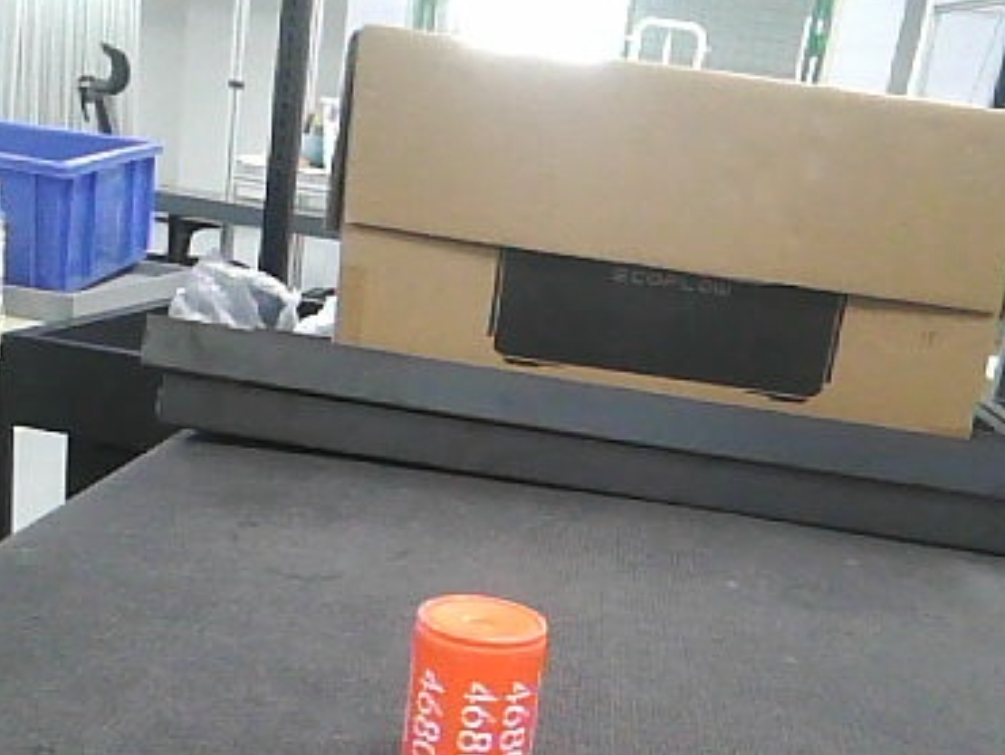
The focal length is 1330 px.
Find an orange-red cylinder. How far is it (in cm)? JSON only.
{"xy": [479, 647], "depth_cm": 42.8}
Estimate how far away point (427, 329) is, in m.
0.933
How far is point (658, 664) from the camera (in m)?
0.647
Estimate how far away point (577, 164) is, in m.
0.894
